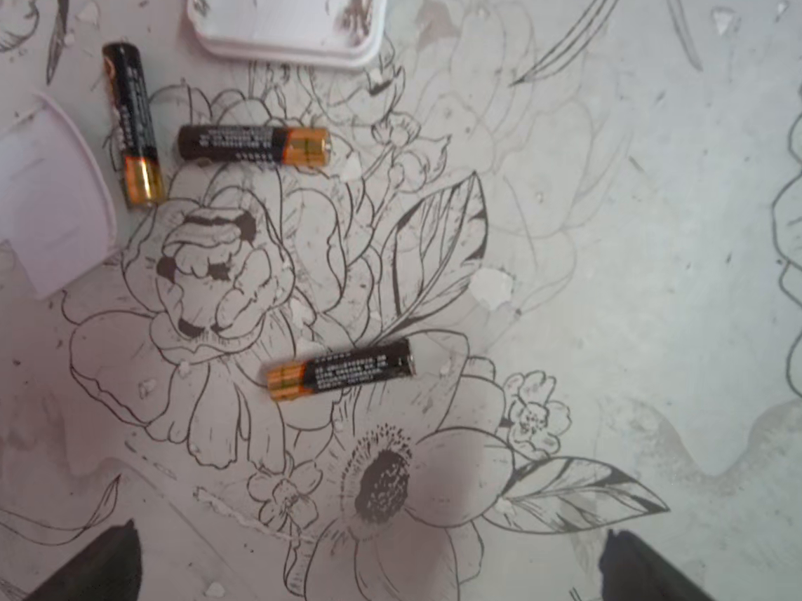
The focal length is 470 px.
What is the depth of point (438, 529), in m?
0.146
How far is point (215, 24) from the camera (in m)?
0.134
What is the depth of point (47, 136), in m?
0.148
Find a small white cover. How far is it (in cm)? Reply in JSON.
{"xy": [36, 168], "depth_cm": 14.9}
